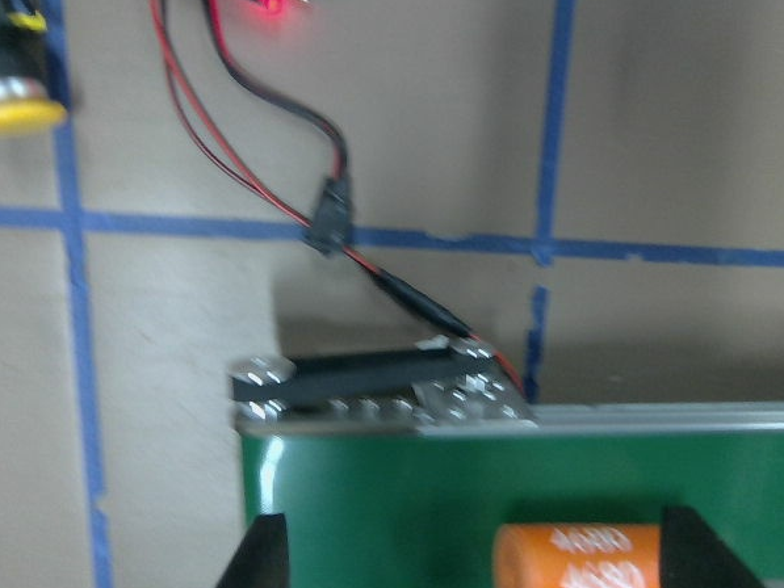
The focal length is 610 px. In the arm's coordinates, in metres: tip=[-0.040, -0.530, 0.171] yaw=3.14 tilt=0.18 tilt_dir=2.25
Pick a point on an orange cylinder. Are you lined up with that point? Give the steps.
Orange cylinder: at (556, 571)
Spot straight below the gripper: (407, 332)
Offset right in the image: about 0.054 m
Offset up in the image: about -0.080 m
Image right, in the arm's axes = (cos(yaw), sin(yaw)) = (cos(3.14), sin(3.14)) = (-1.000, 0.002)
Image up, in the arm's axes = (-sin(yaw), cos(yaw)) = (-0.002, -1.000)
Move = offset right * image right + offset up * image up = 0.054 * (-1.000, 0.002) + (-0.080) * (-0.002, -1.000) = (-0.054, 0.080) m
Goal = tip + move = (-0.040, -0.530) + (-0.054, 0.080) = (-0.094, -0.450) m
Distance to move = sqrt((-0.054)^2 + 0.080^2) = 0.097 m
Lined up (within 0.02 m)? 0.097 >= 0.02, so no
